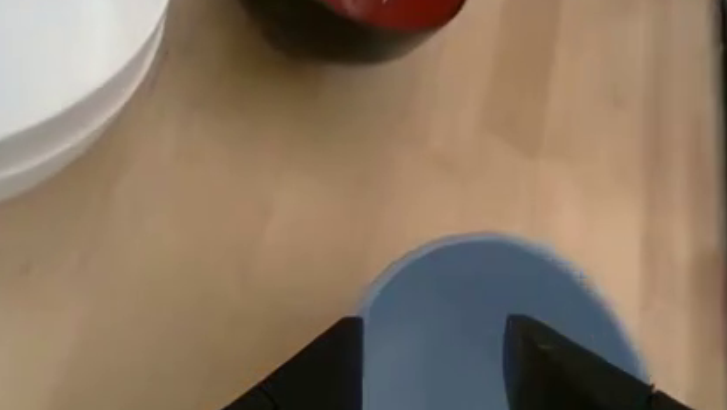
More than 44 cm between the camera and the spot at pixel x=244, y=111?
No
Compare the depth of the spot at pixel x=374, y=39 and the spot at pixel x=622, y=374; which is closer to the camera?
The spot at pixel x=622, y=374
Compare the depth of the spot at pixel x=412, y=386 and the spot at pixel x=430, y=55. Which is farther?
The spot at pixel x=430, y=55
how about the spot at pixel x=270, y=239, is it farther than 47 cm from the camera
No
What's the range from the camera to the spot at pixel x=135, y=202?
Approximately 21.8 cm
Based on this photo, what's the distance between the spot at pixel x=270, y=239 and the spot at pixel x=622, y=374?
Approximately 18.3 cm
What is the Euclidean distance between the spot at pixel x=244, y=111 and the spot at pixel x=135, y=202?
Approximately 6.4 cm
